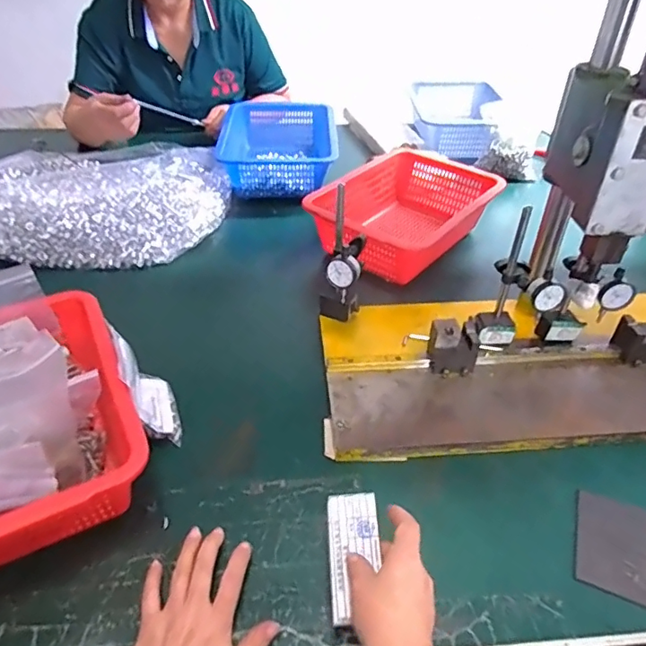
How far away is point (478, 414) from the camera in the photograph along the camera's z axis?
0.610 metres

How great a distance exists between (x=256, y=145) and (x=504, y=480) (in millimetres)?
998

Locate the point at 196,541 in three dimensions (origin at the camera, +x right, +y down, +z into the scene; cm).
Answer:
(-11.7, 20.2, 48.4)

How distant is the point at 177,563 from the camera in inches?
18.31

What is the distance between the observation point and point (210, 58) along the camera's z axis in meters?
1.319

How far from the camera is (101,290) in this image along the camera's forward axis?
878 millimetres

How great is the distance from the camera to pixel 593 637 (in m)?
0.441

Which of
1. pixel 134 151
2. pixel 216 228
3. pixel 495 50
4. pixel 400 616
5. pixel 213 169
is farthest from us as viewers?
pixel 495 50

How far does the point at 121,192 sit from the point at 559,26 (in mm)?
1142

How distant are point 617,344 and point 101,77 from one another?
4.210ft

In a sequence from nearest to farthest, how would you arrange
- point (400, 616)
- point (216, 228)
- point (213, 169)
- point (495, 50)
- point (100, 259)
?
point (400, 616)
point (100, 259)
point (216, 228)
point (213, 169)
point (495, 50)

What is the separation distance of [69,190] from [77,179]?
61 mm

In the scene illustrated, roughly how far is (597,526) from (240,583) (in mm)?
349

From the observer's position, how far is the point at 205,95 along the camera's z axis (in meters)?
1.353

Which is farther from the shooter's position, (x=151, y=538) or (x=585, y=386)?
(x=585, y=386)

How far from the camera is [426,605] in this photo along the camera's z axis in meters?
0.372

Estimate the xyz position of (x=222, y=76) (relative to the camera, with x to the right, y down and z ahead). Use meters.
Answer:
(-0.258, -0.629, 1.335)

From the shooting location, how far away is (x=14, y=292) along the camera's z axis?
55.4 cm

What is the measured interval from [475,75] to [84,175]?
1026 mm

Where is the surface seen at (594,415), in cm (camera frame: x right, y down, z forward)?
(31.0, 10.6, 59.8)

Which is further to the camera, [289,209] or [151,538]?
[289,209]

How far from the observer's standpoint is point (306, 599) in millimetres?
463

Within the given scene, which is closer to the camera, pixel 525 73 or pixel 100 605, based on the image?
pixel 100 605
